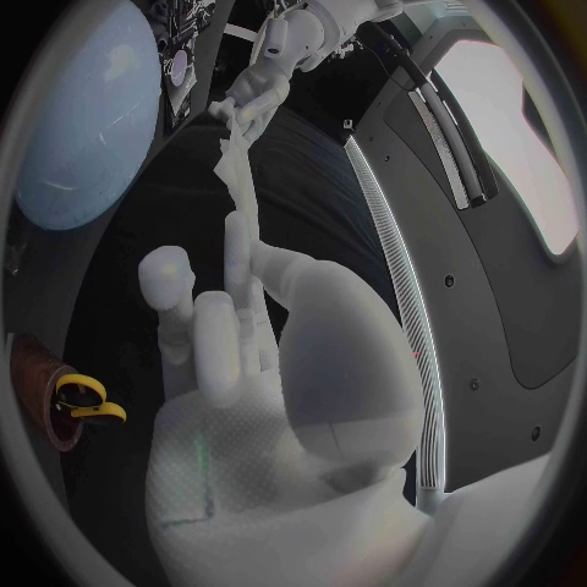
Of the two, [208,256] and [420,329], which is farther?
[420,329]

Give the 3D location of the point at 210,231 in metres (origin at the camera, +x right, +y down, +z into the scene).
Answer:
(-0.339, -0.216, 0.651)

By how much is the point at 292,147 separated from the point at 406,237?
1.290 metres

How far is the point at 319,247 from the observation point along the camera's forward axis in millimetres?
1005

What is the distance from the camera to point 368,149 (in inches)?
72.47

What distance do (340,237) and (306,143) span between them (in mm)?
1112

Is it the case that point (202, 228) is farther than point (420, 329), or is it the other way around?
point (420, 329)

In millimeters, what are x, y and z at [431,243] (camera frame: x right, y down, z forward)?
(1190, -331, 1047)

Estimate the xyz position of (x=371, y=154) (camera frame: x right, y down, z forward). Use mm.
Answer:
(1137, -1536, 1796)

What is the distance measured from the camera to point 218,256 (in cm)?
63.1

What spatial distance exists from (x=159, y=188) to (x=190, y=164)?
230 mm

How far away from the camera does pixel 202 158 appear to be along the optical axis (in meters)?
0.769

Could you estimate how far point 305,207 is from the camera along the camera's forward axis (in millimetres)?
1085

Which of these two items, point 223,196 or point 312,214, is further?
point 312,214

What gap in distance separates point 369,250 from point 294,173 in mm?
849

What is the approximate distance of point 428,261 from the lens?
106.1 centimetres

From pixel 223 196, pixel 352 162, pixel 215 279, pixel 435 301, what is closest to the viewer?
pixel 215 279

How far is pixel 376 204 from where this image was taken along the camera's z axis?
5.417 feet

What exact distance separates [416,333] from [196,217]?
5.220 feet

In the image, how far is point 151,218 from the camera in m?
0.524

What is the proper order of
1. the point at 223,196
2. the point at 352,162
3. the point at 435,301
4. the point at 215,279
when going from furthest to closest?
the point at 352,162
the point at 435,301
the point at 223,196
the point at 215,279

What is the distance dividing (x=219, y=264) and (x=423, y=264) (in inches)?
58.80

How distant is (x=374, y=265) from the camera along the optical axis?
130.8 centimetres
